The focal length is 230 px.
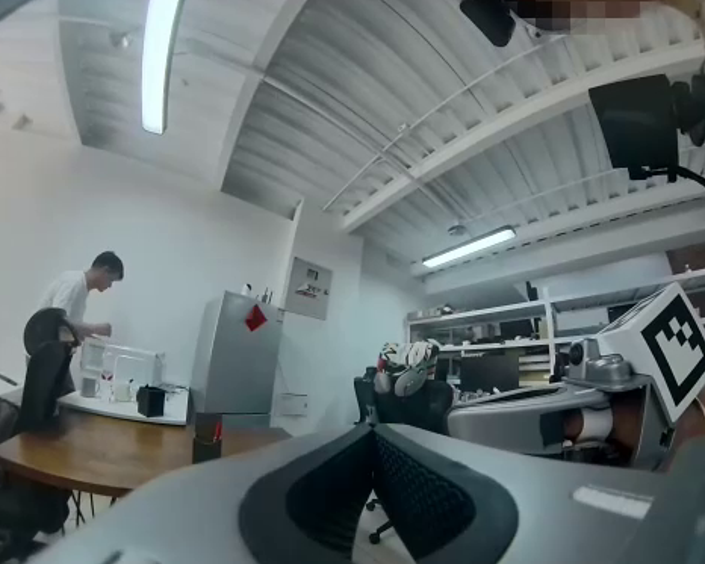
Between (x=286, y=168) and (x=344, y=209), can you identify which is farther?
(x=344, y=209)

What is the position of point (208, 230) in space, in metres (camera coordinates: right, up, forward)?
(-1.439, 0.542, 2.120)

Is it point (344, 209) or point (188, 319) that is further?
point (344, 209)

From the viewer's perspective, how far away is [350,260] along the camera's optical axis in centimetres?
289.4

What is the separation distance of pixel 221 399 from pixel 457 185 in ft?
9.370

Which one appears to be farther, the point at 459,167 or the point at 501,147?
the point at 459,167

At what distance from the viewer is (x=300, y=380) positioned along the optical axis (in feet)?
6.918

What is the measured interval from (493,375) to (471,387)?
278 mm

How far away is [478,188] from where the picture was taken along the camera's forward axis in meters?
2.193

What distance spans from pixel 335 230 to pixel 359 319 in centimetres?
119.0

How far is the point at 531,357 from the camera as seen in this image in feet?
6.085

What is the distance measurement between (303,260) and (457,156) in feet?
5.909

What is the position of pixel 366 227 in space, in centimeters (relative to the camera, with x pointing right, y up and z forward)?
(19.4, 76.5, 318.6)

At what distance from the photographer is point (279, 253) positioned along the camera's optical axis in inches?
99.77

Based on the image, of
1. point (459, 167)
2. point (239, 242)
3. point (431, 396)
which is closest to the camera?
point (431, 396)

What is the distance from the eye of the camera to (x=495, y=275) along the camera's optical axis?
312.8 cm

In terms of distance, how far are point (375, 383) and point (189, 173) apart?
2771 mm

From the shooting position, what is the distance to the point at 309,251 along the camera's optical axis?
257.5 cm

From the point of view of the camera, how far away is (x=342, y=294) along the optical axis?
2.688m

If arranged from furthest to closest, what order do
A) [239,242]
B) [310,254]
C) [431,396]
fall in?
[310,254] → [239,242] → [431,396]

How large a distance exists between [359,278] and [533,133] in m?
2.389

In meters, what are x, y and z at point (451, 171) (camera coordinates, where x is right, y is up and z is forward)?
(0.954, 1.123, 2.074)

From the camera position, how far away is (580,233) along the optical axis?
2259mm
